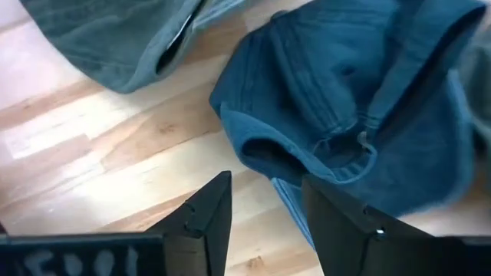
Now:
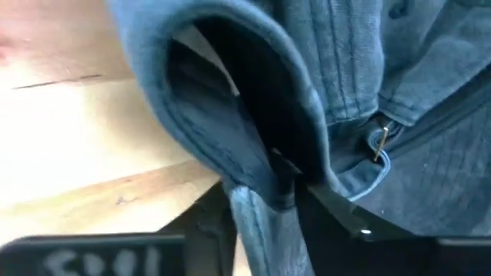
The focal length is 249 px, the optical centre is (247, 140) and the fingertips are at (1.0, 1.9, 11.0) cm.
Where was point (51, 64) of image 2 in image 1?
[191, 130]
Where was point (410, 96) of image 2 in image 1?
[372, 112]
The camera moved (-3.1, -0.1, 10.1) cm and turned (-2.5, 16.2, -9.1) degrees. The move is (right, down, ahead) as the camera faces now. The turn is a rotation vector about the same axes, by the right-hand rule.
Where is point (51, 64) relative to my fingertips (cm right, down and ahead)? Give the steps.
In image 1: (191, 130)
Lens distortion: small
Without the rotation = (191, 130) rotated by (2.5, -16.2, 9.1) degrees = (113, 101)
Disparity in x = 113 - 51 = 62 px
Pixels from centre = 113 - 247 = -134 px
Depth = (focal length * move right - pixels from centre * move ahead) / disparity = (249 * (-3.1) - (-134) * 10.1) / 62 = (-771.9 - (-1353.4)) / 62 = 581.5 / 62 = 9.4 cm
Right of the camera ~ -7.6 cm
Down from the camera ~ -2.9 cm
From the fingertips = (right, down, depth) - fingertips = (-7.6, -2.9, 9.4) - (1.0, 1.9, 11.0) = (-8.6, -4.8, -1.6) cm
Between the fingers? no
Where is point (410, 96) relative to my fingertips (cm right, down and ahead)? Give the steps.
In image 1: (372, 112)
Lens distortion: small
Without the rotation = (372, 112) rotated by (2.5, -16.2, 9.1) degrees = (297, 117)
Disparity in x = 297 - 410 = -113 px
Pixels from centre = 297 - 247 = 50 px
Depth = (focal length * move right - pixels from centre * move ahead) / disparity = (249 * (-3.1) - 50 * 10.1) / (-113) = (-771.9 - 505) / (-113) = -1276.9 / (-113) = 11.3 cm
Right of the camera = (x - centre x) * depth / focal length = (410 - 247) * 11.3 / 249 = 7.4 cm
Down from the camera = (y - centre y) * depth / focal length = (96 - 140) * 11.3 / 249 = -2.0 cm
From the fingertips = (right, down, depth) - fingertips = (7.4, -2.0, 11.3) - (1.0, 1.9, 11.0) = (6.4, -3.9, 0.3) cm
Between the fingers? no
